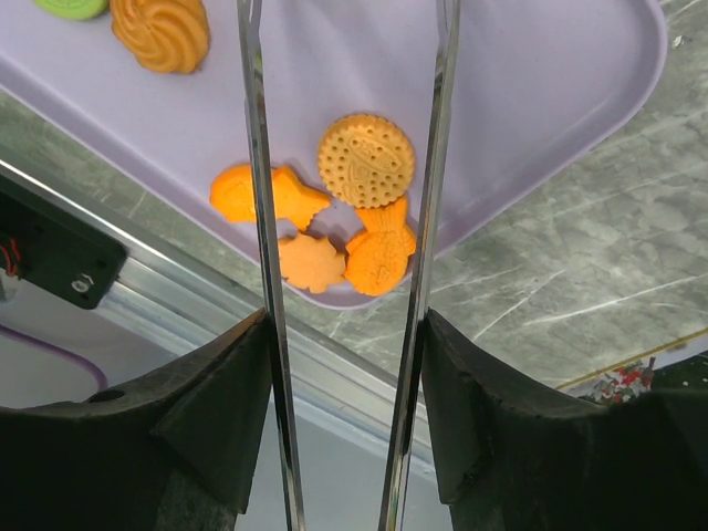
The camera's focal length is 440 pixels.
(1) How far does the hand have to reach forward to get level with the orange cookie at (x=365, y=159)?
Solution: about 0.09 m
(2) whats the distance gripper tips -> the purple tray at (x=554, y=72)
Solution: about 0.14 m
